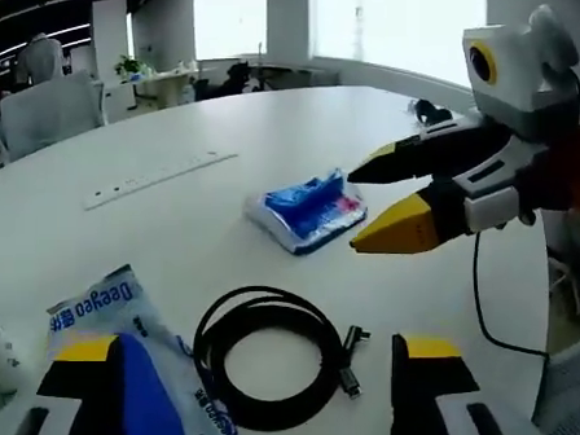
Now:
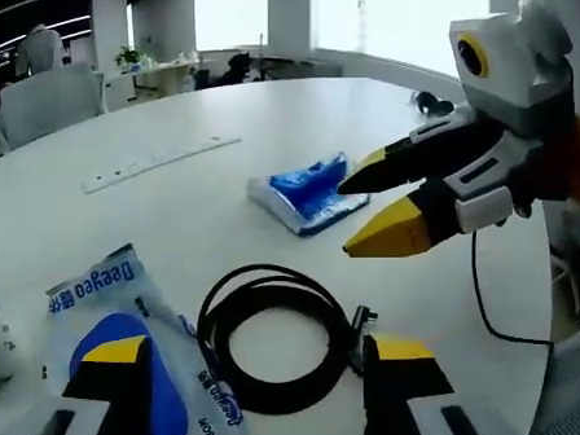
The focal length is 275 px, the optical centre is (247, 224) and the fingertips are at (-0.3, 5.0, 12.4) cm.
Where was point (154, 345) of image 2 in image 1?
[152, 364]
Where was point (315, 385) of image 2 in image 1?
[307, 403]
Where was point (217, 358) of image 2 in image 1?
[212, 378]
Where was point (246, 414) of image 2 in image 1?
[240, 431]
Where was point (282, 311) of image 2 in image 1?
[276, 331]
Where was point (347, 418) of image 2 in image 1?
out of view
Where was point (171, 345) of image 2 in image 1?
[168, 364]
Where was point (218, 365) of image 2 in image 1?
[213, 384]
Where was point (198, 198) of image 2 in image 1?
[195, 217]
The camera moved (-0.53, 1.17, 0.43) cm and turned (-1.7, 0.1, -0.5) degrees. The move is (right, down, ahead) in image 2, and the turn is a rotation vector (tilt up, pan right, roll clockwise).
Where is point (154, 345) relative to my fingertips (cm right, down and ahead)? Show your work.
Match in image 1: (152, 364)
Lens distortion: too large to triangulate
Depth ≈ 17.4 cm
Right of the camera ≈ -6.6 cm
Down from the camera ≈ 8.6 cm
Offset = (right, down, depth) − fingertips = (-6.6, 8.6, 17.4) − (-0.3, 5.0, 12.4) = (-6.3, 3.6, 5.0) cm
Is that point where the fingertips would close? no
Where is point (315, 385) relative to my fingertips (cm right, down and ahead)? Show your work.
Match in image 1: (307, 403)
Lens distortion: large, but it has little effect on this depth
With the camera's turn undone = (307, 403) rotated by (1.7, -0.1, 0.5) degrees = (304, 392)
Parallax in x = 304 − 315 = -11 px
Pixels from centre = 304 − 247 = 57 px
Depth = (focal length × move right − pixels from centre × move ahead) ÷ parallax = (275 × (-0.53) − 57 × 0.43) ÷ (-11) = (-145.75 − 24.51) ÷ (-11) = -170.26 ÷ (-11) = 15.5 cm
Right of the camera ≈ 4.4 cm
Down from the camera ≈ 10.6 cm
Offset = (right, down, depth) − fingertips = (4.4, 10.6, 15.5) − (-0.3, 5.0, 12.4) = (4.7, 5.6, 3.1) cm
Is that point where the fingertips would close? no
